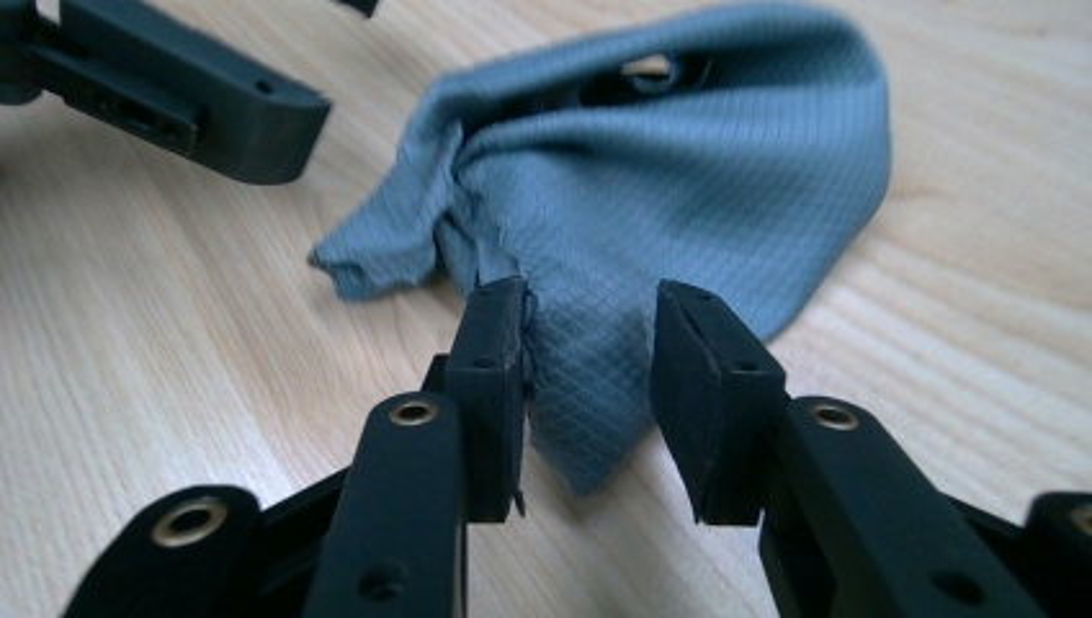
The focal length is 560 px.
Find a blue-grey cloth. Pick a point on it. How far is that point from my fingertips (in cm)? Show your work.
Where the fingertips would meet: at (589, 341), depth ~ 11.2 cm
Blue-grey cloth: at (596, 173), depth ~ 12.8 cm
Ahead = object depth - fingertip depth = 12.8 - 11.2 = 1.6 cm
Right of the fingertips ~ 0.3 cm
Down from the fingertips ~ -3.7 cm
Total distance = sqrt(ahead**2 + right**2 + down**2) = sqrt(1.6**2 + 0.3**2 + (-3.7)**2) = 4.0 cm
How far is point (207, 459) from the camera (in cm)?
12.4
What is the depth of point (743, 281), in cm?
12.5
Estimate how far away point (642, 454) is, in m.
0.108
